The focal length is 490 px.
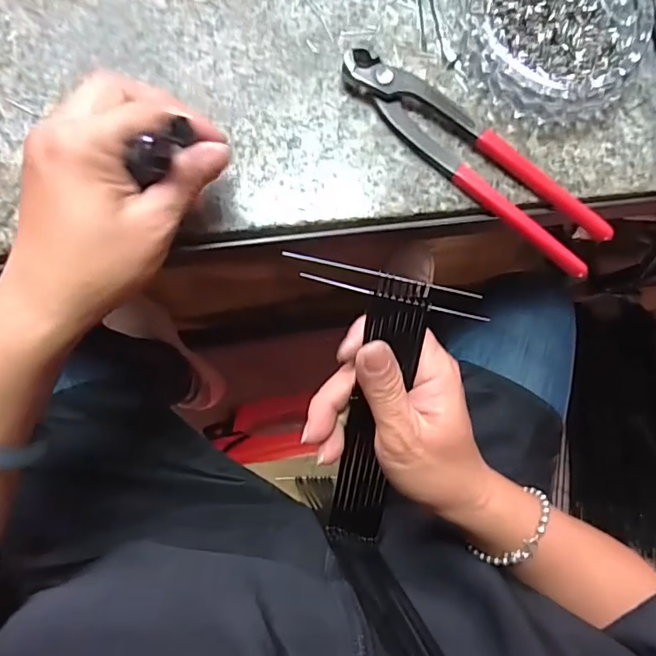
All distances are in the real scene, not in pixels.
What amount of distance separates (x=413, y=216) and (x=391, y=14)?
131mm

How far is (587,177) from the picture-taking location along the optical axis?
1.065 ft

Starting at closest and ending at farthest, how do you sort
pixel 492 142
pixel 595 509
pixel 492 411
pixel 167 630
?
pixel 167 630, pixel 492 142, pixel 492 411, pixel 595 509

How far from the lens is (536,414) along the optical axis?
431 mm

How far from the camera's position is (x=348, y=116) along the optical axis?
32.2cm

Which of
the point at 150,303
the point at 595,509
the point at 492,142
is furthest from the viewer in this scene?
the point at 595,509

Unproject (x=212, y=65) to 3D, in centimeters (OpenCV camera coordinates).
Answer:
(-6.7, -15.8, 32.3)

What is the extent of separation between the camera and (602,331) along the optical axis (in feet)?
3.605

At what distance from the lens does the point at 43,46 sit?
0.321 meters

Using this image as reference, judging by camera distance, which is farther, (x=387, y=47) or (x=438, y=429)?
(x=387, y=47)

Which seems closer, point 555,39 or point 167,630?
point 167,630

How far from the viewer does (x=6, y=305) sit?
0.773 ft

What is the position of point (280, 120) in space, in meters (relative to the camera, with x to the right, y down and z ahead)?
(-0.027, -0.126, 0.320)

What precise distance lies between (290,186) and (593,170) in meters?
0.203

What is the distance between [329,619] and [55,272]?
20.6 cm

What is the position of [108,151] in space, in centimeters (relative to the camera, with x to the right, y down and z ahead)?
(-9.4, -7.6, 23.6)

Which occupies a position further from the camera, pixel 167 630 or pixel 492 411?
pixel 492 411

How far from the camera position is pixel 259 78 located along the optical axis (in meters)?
0.323

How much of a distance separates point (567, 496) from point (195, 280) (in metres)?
0.929

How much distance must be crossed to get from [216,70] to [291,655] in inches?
12.68

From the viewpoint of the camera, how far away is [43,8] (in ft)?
1.061

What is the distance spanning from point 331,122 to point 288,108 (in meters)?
0.028

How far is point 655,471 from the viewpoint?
1.085m
